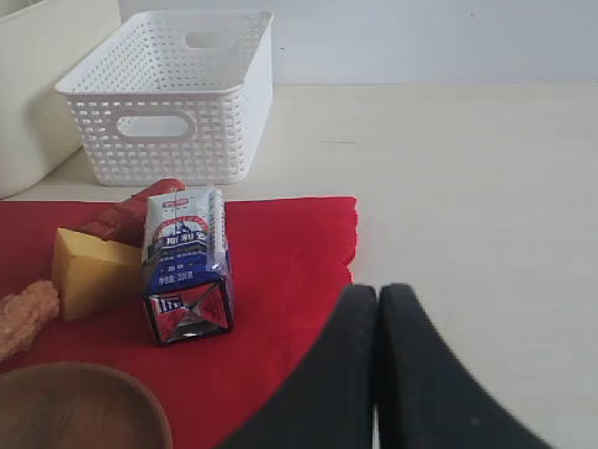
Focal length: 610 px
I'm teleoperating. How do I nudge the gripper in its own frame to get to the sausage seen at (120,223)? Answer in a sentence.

In the gripper frame, the offset from the fingertips to the sausage seen at (120,223) is 0.175 m to the left, 0.117 m down and 0.286 m forward.

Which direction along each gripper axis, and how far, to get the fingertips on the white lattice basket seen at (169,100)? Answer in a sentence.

Move the gripper 0.155 m to the left, 0.047 m down and 0.357 m forward.

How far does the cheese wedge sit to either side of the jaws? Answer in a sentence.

It comes to 0.170 m to the left.

